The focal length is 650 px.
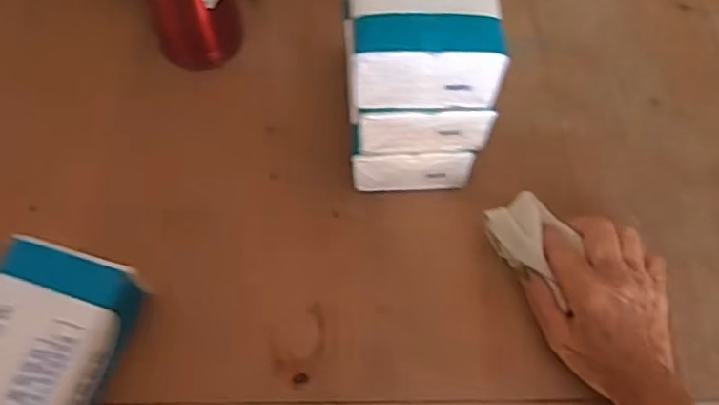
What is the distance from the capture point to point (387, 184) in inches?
19.86

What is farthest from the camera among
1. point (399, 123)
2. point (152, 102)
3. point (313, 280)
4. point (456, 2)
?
point (152, 102)

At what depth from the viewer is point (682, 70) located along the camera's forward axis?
588 millimetres

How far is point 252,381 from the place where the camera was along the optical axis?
462 millimetres

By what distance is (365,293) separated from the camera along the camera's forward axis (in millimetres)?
496

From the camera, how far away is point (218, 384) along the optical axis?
18.03 inches

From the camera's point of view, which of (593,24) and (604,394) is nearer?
(604,394)

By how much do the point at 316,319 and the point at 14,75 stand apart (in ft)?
1.15

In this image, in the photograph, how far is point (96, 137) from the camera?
0.55 metres

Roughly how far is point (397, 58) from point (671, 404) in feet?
0.91

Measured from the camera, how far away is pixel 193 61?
57.2 centimetres

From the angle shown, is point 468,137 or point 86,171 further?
point 86,171

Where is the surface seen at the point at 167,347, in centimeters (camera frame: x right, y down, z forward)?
(-13.6, 10.1, 46.3)

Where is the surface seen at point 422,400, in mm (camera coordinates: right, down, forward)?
(43, 136, 462)

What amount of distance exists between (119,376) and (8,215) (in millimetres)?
173

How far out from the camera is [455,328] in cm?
48.1

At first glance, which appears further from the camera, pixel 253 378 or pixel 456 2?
pixel 253 378

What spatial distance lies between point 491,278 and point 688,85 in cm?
26.6

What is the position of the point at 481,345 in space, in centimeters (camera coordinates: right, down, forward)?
(8.6, 10.1, 47.4)

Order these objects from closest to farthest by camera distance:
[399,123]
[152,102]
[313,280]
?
[399,123], [313,280], [152,102]

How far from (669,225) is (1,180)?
1.765 feet

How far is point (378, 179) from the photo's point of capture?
496 millimetres

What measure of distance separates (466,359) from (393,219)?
0.391ft
